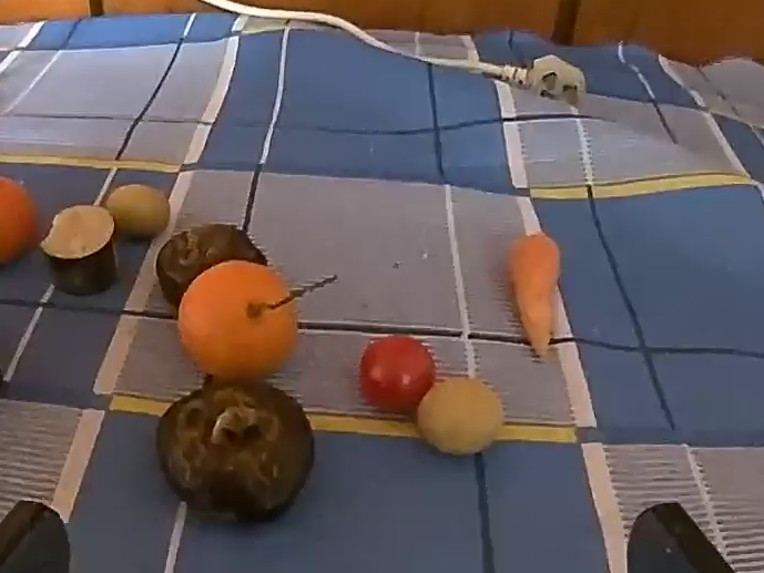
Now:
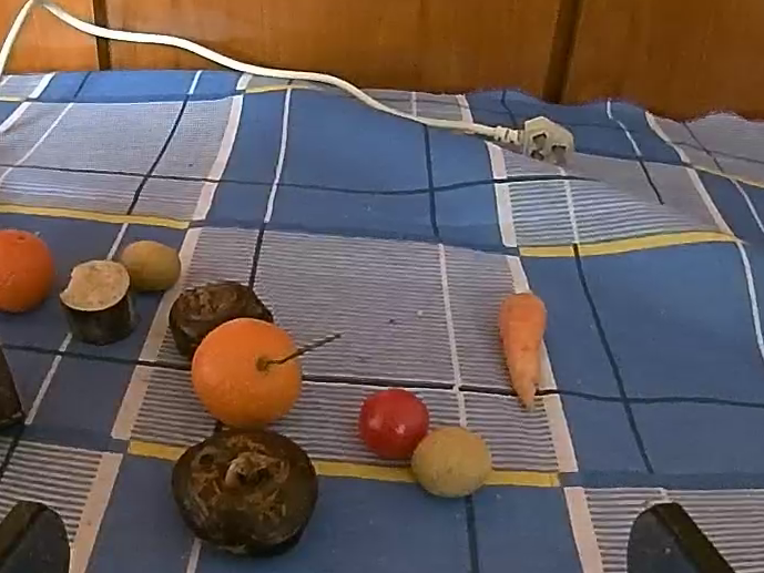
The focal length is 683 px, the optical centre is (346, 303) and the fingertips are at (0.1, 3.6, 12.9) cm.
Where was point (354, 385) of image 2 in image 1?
[354, 332]
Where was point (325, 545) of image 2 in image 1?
[322, 508]
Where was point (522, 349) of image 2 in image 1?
[535, 294]
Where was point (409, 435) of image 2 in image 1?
[414, 386]
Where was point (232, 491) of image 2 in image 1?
[219, 449]
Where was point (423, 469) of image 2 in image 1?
[428, 423]
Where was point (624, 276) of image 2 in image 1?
[641, 219]
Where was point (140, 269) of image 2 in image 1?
[125, 214]
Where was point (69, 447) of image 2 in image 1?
[48, 404]
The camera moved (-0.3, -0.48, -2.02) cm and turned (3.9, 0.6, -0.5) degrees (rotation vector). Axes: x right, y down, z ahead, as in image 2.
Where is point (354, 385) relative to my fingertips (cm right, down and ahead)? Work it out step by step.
In image 1: (354, 332)
Lens distortion: small
Without the rotation = (354, 332) rotated by (-3.9, -0.6, 0.5) degrees = (346, 379)
Shift in x = 346 − 354 = -8 px, too small to triangulate
Depth ≈ 28.0 cm
Right of the camera = (x − centre x) × depth / focal length = (354 − 346) × 28.0 / 683 = 0.3 cm
Down from the camera = (y − centre y) × depth / focal length = (385 − 303) × 28.0 / 683 = 3.4 cm
From the fingertips = (right, down, depth) − fingertips = (0.3, 3.4, 28.0) − (0.1, 3.6, 12.9) = (0.2, -0.2, 15.1) cm
Would closing now pinch that exact spot? no
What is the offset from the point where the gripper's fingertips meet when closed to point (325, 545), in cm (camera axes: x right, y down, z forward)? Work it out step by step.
In image 1: (322, 508)
Lens distortion: too large to triangulate
Depth ≈ 21.7 cm
Right of the camera ≈ -0.7 cm
Down from the camera ≈ 8.0 cm
From the fingertips = (right, down, depth) − fingertips = (-0.7, 8.0, 21.7) − (0.1, 3.6, 12.9) = (-0.8, 4.4, 8.8) cm
Would closing now pinch that exact spot? no
